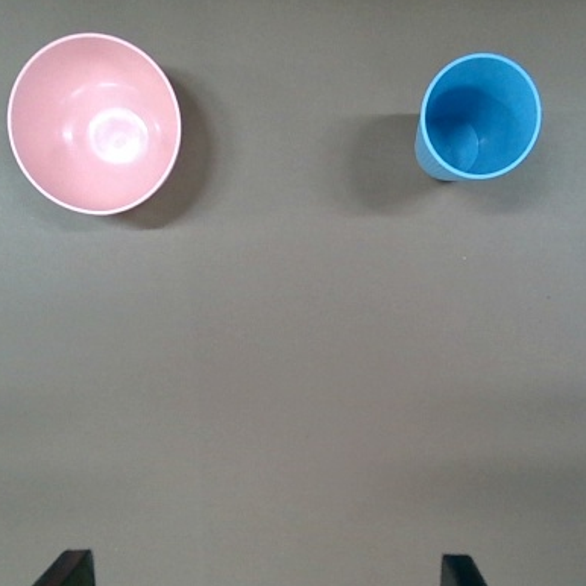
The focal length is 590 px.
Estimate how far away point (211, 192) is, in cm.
51.3
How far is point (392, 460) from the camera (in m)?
0.546
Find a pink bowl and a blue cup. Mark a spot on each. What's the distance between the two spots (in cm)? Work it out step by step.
Pink bowl: at (93, 111), depth ~ 49.0 cm
Blue cup: at (478, 129), depth ~ 48.8 cm
Difference in the image plane ~ 32.3 cm
Depth difference = 49.0 - 48.8 = 0.2 cm
Straight-line distance = sqrt(difference in the image plane**2 + depth difference**2) = sqrt(32.3**2 + 0.2**2) = 32.3 cm
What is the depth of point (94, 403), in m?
0.540
